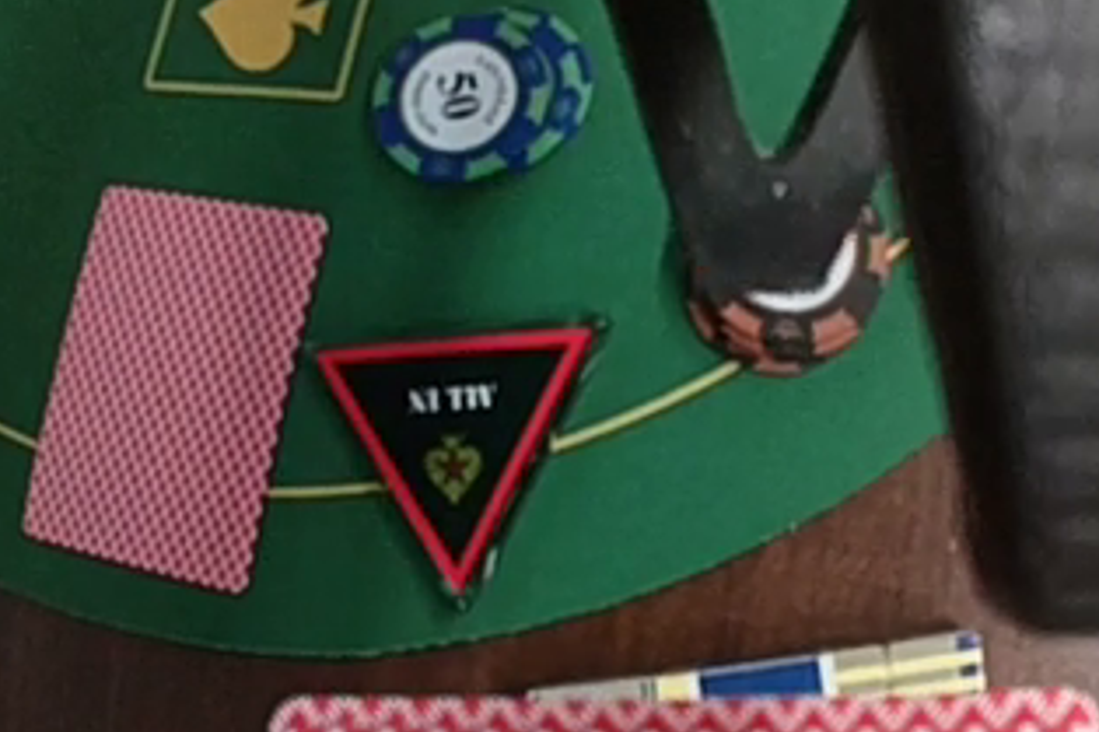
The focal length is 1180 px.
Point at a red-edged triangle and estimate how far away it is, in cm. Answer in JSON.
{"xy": [449, 415], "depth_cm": 24.3}
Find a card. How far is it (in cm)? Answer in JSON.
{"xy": [187, 327], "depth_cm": 25.9}
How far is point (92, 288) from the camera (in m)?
0.262
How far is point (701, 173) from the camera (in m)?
0.124
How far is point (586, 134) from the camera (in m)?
0.255
